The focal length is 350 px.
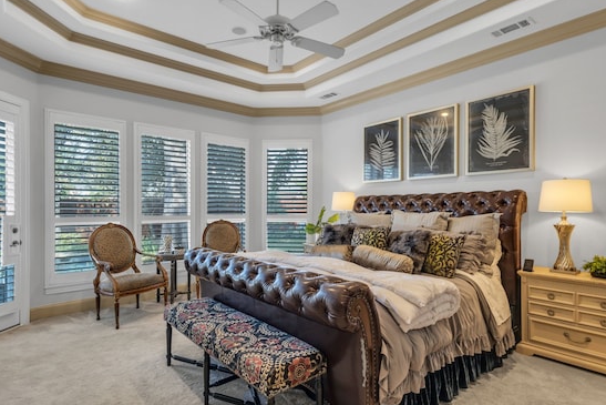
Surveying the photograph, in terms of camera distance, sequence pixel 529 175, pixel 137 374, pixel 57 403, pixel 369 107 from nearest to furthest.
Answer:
pixel 57 403
pixel 137 374
pixel 529 175
pixel 369 107

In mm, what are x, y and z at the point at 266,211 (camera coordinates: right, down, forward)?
(-635, 158, 5968)

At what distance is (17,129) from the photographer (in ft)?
12.6

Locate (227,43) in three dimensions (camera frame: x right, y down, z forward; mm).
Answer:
(-687, -1437, 3193)

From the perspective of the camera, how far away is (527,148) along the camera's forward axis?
3.57m

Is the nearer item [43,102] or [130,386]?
[130,386]

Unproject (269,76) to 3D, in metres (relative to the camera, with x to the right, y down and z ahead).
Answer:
(-0.49, -1.86, 5.19)

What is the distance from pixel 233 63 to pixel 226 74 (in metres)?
0.29

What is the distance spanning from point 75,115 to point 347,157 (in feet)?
12.4

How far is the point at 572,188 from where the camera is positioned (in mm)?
2923

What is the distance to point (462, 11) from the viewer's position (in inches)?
135

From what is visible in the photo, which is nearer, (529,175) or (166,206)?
(529,175)

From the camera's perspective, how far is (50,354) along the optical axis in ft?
10.2

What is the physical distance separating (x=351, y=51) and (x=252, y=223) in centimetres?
312

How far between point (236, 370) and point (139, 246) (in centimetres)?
349

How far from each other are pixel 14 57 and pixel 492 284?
5366 millimetres

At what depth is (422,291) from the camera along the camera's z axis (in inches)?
83.6

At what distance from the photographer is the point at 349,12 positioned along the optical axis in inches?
145

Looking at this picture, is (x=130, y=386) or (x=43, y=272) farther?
(x=43, y=272)

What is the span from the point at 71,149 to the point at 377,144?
406 centimetres

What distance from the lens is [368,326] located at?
5.89 ft

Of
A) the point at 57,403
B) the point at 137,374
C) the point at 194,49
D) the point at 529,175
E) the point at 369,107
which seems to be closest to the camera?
the point at 57,403

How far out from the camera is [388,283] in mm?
2212
